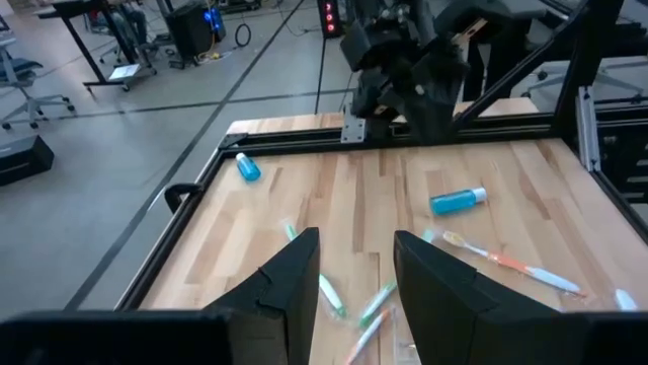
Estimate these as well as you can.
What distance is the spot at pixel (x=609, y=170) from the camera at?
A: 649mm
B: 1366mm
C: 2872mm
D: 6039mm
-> A
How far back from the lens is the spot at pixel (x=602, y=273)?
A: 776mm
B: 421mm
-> B
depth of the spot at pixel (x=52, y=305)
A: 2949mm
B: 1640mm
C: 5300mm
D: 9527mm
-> B
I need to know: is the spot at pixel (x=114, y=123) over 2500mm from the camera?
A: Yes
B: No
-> A
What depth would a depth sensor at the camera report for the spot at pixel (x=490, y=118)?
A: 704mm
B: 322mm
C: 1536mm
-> A
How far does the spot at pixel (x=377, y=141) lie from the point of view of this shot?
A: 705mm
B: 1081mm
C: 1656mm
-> A
